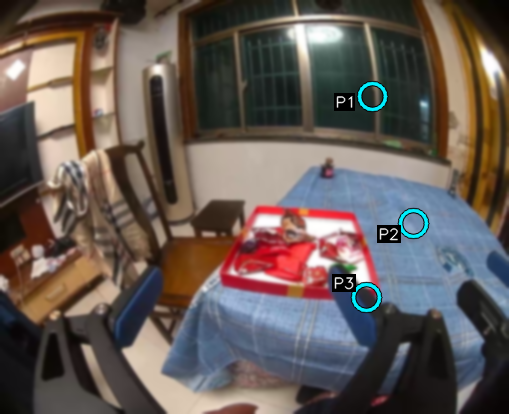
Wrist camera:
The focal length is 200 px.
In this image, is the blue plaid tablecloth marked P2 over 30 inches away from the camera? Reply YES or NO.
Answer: NO.
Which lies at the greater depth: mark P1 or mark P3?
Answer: Mark P1.
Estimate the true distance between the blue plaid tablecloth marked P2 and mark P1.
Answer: Approximately 55.3 inches.
